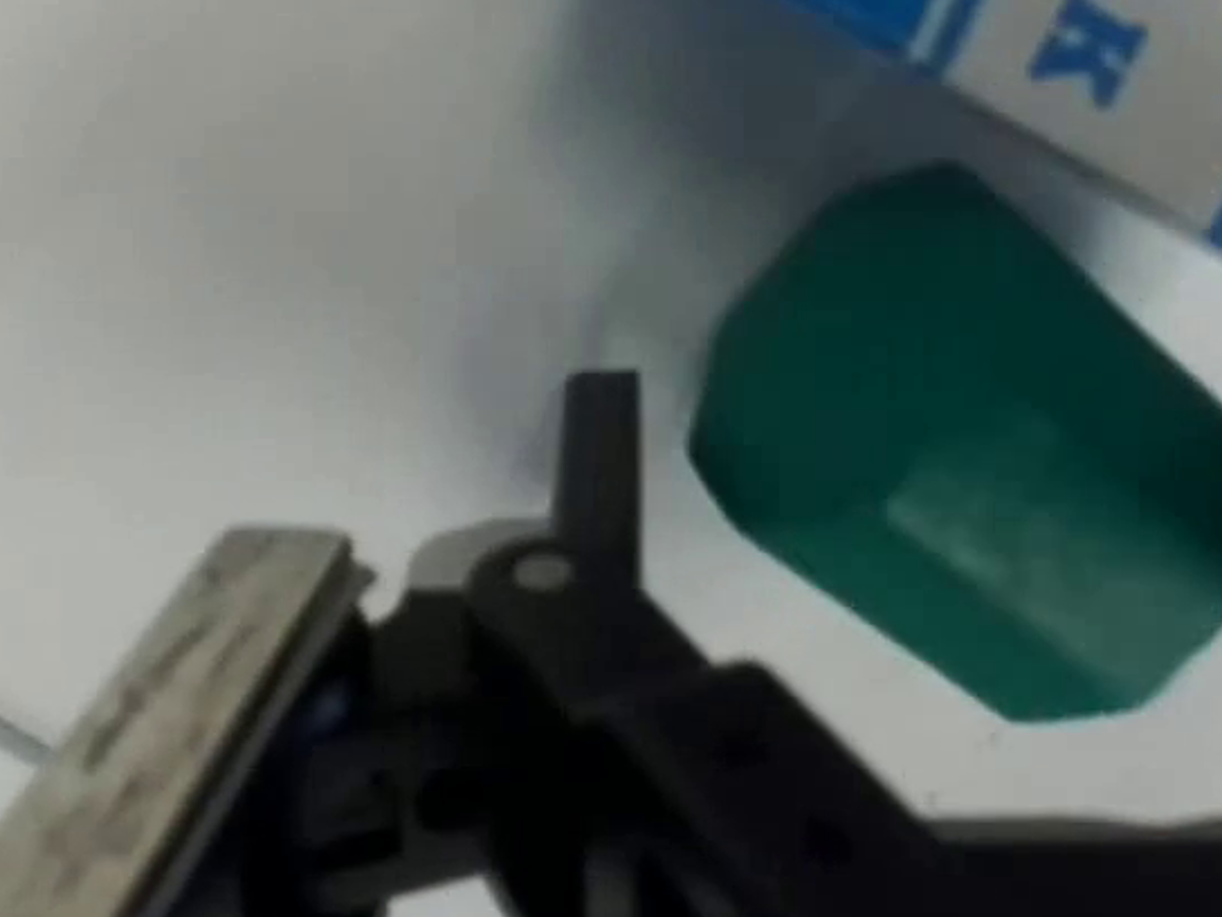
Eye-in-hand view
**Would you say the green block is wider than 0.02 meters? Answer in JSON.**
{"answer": true}

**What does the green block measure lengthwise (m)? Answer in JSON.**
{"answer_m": 0.055}

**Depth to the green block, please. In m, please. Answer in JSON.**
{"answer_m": 0.145}

